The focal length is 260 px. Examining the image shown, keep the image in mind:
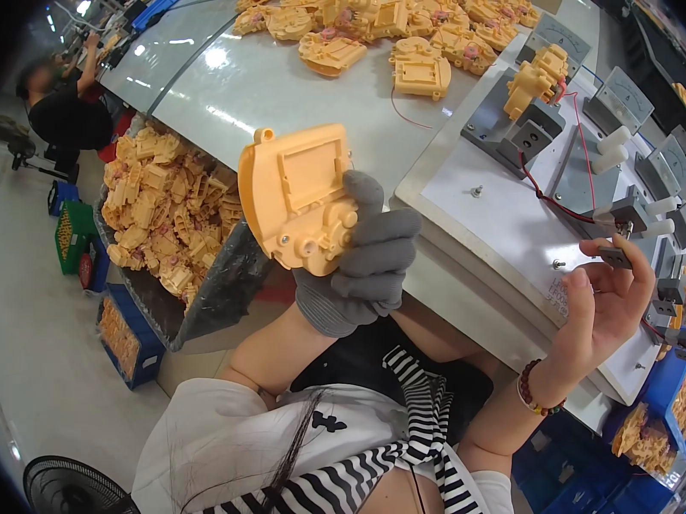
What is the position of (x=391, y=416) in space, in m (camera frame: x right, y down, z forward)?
(0.056, 0.191, 0.269)

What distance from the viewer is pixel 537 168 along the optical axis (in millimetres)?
183

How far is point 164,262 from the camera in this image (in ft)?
1.586

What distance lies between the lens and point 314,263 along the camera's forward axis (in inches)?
6.78

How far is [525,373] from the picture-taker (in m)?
0.200

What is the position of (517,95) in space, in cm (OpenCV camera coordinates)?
(12.4, -12.2, 13.4)

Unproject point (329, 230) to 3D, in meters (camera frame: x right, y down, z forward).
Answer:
(-0.009, -0.017, 0.170)

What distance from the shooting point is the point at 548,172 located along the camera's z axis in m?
0.180

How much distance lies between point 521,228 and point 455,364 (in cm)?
31.7

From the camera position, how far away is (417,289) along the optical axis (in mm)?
258

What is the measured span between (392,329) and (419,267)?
0.159m

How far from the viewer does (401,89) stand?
260mm

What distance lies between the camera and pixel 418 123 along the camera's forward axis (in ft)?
0.892

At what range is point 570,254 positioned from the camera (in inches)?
6.77
